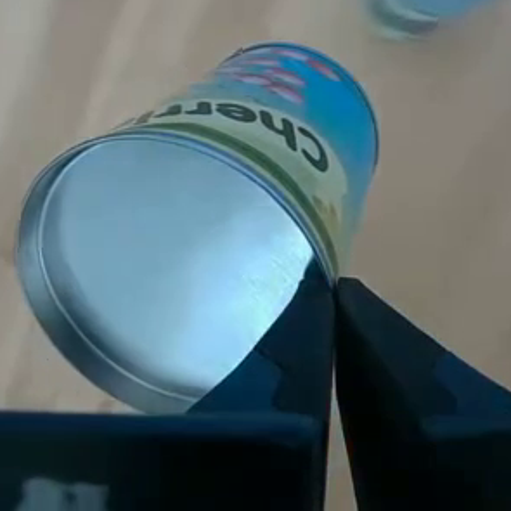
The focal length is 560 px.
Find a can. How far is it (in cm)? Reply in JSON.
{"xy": [187, 210], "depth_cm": 11.7}
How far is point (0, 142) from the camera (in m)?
0.38
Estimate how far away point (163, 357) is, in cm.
12.4
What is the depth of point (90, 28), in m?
0.38
